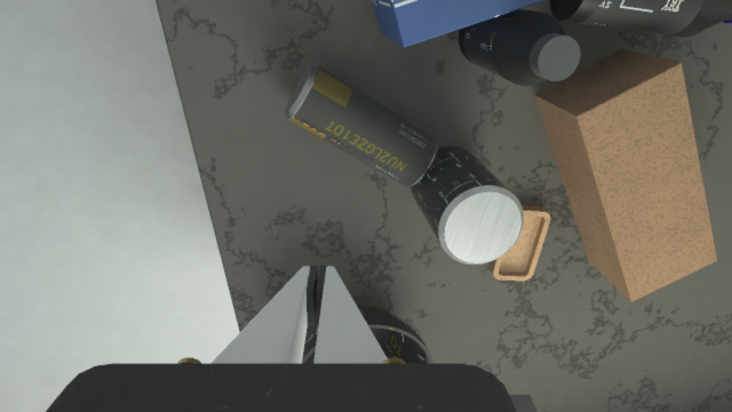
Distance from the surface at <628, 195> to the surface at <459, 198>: 6.8 inches
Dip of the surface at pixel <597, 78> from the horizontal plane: 90 degrees
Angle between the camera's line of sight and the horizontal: 64 degrees
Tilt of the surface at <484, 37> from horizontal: 90 degrees
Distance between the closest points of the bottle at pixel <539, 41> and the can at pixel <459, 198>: 3.1 inches
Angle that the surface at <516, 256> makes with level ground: 0 degrees
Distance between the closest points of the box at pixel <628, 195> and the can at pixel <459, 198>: 2.9 inches
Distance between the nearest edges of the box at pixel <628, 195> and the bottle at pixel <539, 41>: 2.0 inches
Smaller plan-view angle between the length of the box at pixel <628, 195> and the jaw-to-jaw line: 63 degrees
